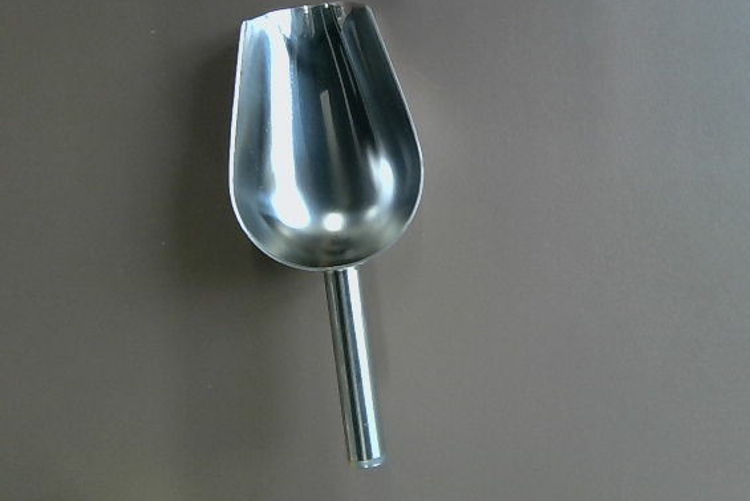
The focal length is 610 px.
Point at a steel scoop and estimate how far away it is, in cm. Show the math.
Location: (325, 153)
Endpoints: (247, 235), (400, 235)
Apparent size = 400 - 247 = 153 px
Actual size ≈ 7.4 cm
Depth = focal length * actual size / apparent size = 610 * 7.4 / 153 = 29.5 cm
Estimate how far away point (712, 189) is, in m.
0.343
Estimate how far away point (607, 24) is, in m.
0.342
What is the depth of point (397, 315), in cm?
34.6
